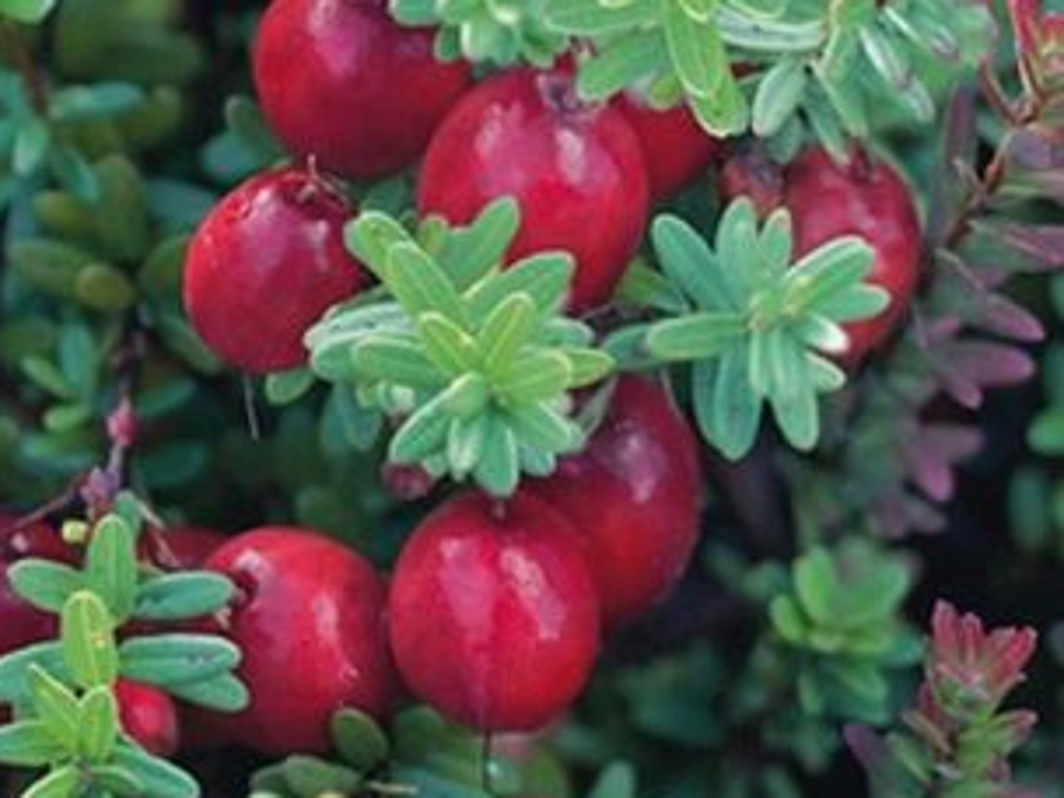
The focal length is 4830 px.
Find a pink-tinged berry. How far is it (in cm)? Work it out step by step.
Pixel: (631, 498)
Edges: (624, 621), (638, 379)
Span in the image = sqrt((638 - 624)**2 + (621 - 379)**2) = 242 px
True span ~ 1.7 cm
Distance = focal length * true span / span in the image = 4830 * 1.7 / 242 = 33.9 cm
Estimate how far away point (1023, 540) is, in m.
0.379
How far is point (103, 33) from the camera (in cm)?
38.6
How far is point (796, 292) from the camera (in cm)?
31.5
